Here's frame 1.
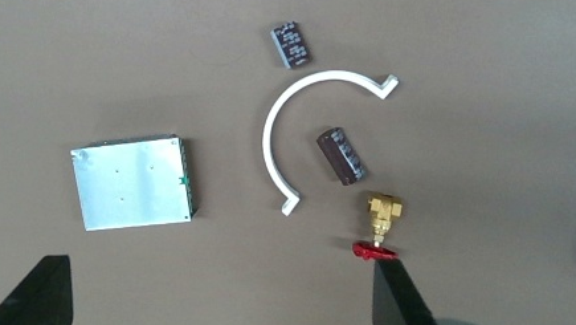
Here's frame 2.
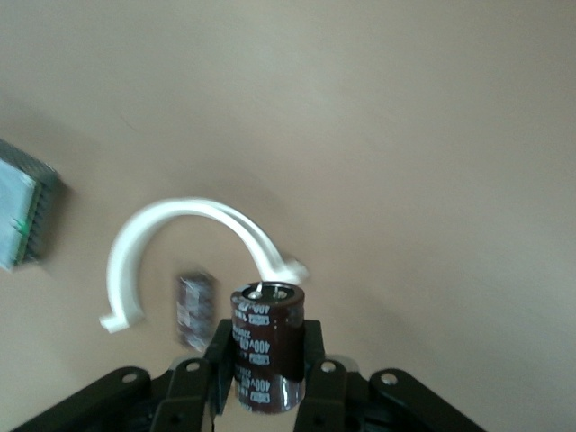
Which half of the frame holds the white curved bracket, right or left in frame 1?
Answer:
right
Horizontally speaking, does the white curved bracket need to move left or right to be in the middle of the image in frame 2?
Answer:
right
